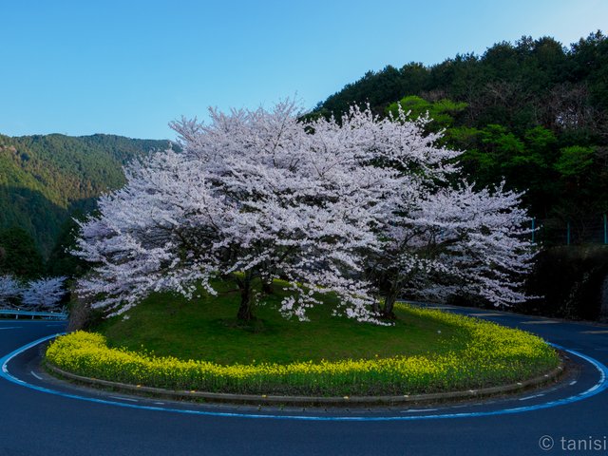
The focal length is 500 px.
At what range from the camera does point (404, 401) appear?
1045 cm

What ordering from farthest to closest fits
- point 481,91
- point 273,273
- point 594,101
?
1. point 481,91
2. point 594,101
3. point 273,273

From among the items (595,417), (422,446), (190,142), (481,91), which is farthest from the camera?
(481,91)

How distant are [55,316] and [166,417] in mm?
45125

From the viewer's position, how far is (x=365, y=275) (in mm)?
19922

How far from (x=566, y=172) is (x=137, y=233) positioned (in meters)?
28.1

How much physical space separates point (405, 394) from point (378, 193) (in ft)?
28.5

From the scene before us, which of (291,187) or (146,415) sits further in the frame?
(291,187)

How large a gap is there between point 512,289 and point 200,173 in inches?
920

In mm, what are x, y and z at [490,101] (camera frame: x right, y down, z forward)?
(19467, -13226, 52156)

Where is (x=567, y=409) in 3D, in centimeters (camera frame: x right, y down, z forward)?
(516, 356, 978)

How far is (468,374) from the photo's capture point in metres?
11.5

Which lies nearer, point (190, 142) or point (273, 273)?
point (273, 273)

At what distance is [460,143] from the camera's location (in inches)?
1721

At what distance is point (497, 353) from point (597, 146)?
79.7ft

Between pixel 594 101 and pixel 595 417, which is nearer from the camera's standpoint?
pixel 595 417

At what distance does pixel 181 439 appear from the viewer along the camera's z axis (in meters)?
7.73

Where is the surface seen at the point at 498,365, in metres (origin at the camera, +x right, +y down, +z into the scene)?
(4.77, 3.37, 12.28)

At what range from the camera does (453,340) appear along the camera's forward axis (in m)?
17.1

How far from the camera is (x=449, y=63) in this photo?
72.5 metres

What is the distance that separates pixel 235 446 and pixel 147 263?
843 centimetres

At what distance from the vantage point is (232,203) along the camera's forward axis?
53.5 feet

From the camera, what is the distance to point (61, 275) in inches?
2452
